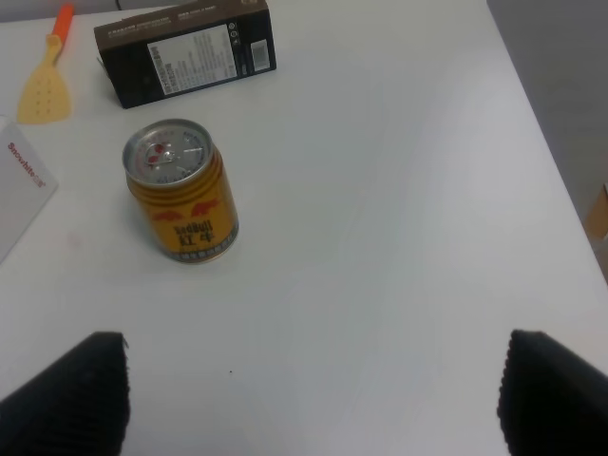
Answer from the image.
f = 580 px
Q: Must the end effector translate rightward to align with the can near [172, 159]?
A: No
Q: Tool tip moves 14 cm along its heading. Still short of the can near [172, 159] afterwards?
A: Yes
